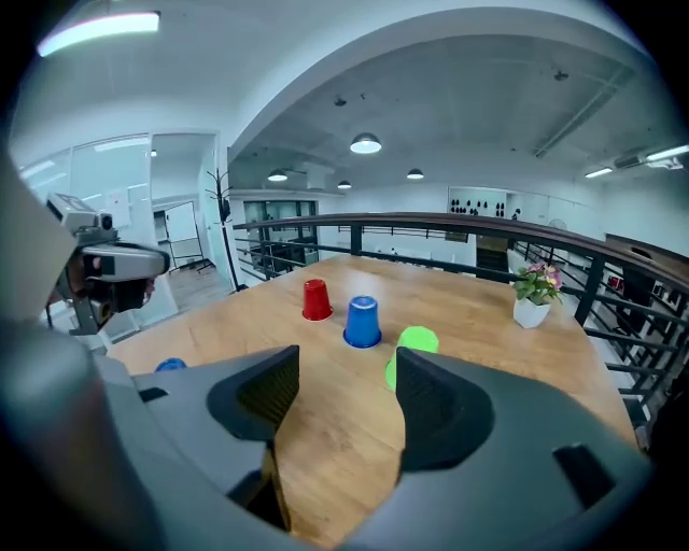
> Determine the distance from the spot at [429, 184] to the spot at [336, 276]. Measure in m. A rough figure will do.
5.71
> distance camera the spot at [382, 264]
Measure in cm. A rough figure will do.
70
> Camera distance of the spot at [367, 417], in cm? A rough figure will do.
16
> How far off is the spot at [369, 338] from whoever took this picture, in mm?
274
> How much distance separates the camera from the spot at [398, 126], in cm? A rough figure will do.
313
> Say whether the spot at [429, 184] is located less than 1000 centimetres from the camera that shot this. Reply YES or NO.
YES
